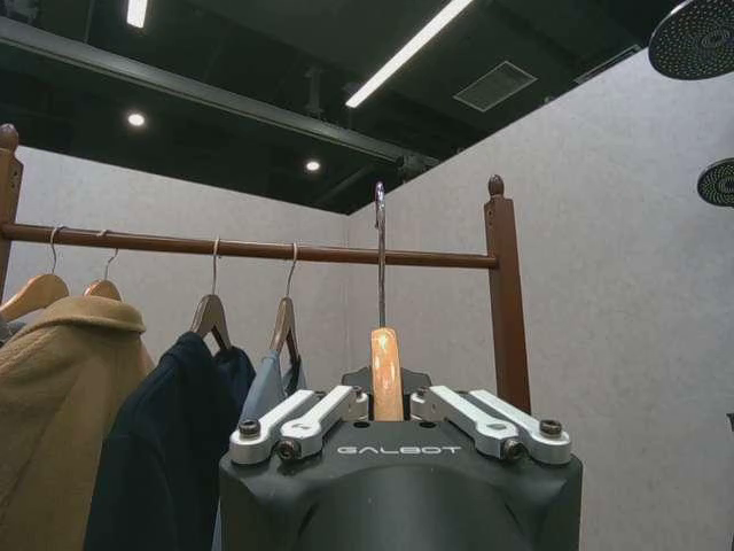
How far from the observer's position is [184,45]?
4045 mm

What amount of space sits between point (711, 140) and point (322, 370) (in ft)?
6.51

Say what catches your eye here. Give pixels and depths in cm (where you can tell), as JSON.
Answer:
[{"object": "light wooden hanger", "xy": [388, 374]}, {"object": "tan coat", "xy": [52, 402], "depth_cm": 44.2}, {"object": "round black disc", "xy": [693, 38], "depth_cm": 89.4}, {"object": "clothes rack", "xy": [502, 299], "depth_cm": 70.9}, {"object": "dark navy garment", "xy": [173, 448], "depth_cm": 43.0}]

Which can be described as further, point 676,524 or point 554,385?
point 554,385

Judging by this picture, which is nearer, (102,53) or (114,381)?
(114,381)

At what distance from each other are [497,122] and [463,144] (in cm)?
73.2

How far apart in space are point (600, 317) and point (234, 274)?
67.25 inches

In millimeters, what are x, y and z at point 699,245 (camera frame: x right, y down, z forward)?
(882, -86, 1168)

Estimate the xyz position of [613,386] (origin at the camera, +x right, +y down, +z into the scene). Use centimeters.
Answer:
(73.8, 31.9, 131.4)

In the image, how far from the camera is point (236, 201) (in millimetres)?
2401

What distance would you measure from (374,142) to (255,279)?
261.9cm

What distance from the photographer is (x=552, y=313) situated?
1.51m

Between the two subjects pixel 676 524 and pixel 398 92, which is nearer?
pixel 676 524

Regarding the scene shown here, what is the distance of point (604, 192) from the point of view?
1.40 metres

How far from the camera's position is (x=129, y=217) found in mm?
2134

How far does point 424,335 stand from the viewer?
6.761ft

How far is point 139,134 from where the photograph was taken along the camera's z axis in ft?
17.14

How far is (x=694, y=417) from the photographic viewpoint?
113.1cm
